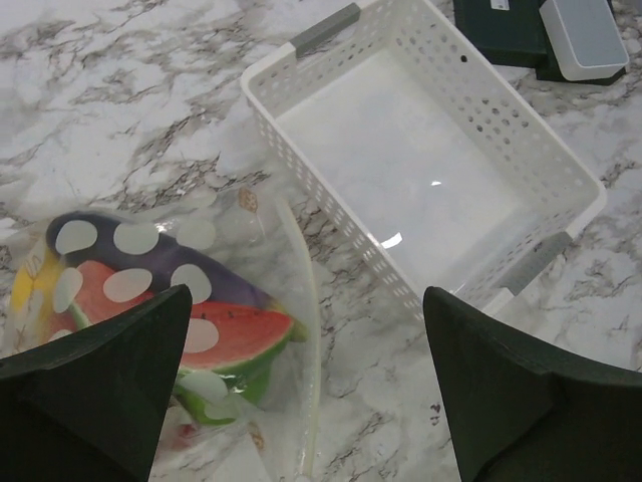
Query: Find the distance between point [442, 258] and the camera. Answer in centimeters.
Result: around 41.1 cm
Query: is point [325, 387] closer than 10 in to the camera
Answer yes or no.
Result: no
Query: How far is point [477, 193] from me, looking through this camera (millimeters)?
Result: around 431 mm
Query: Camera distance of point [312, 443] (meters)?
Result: around 0.265 m
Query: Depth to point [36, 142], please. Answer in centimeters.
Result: around 39.2 cm
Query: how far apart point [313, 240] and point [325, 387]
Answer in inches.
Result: around 5.6 in
